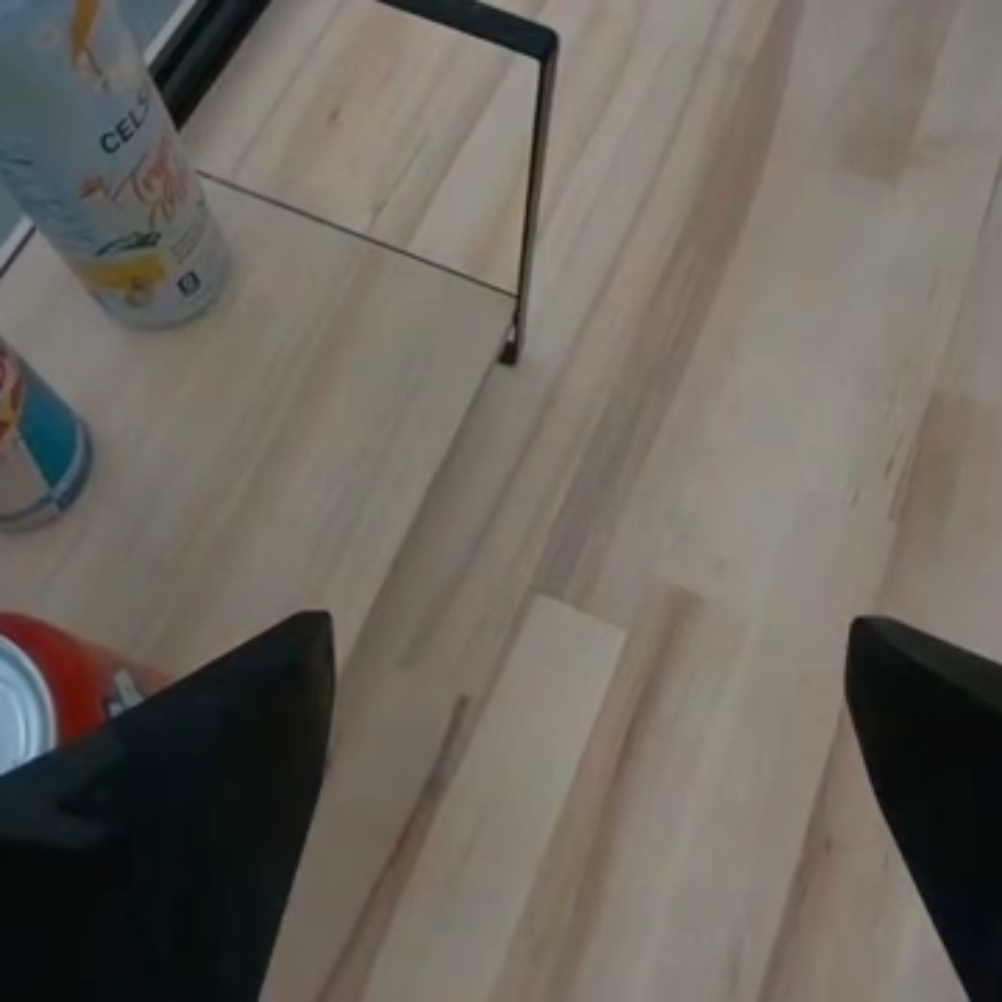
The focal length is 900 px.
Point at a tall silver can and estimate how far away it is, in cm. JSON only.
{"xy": [34, 70], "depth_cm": 23.4}
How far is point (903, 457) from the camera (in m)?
0.410
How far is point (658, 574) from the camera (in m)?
0.385
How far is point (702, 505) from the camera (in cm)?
39.7
